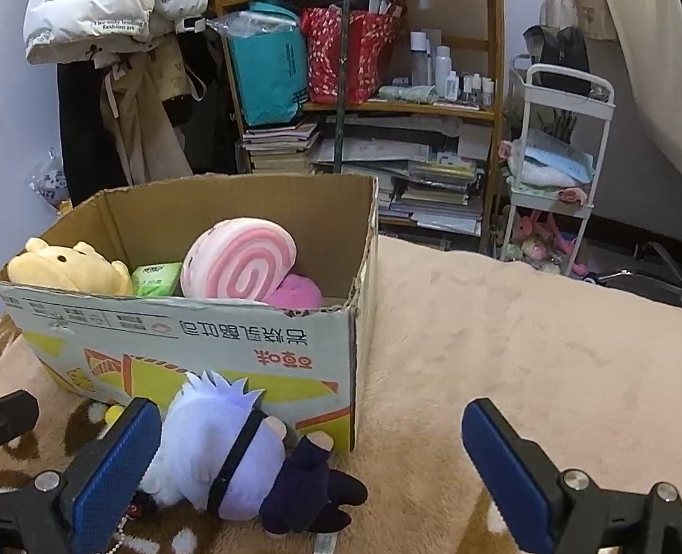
Input: Find a cluttered wooden shelf and give the pixel.
Output: (375, 77)
Input: What's the z-distance of the magenta plush at pixel (302, 291) from the camera? Write numbers in words.
Output: Twenty-five centimetres.
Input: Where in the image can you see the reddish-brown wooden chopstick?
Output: Not visible.
Input: I'm trying to tell which is farther from the camera, the surface at (55, 302) or the surface at (116, 79).
Output: The surface at (116, 79).
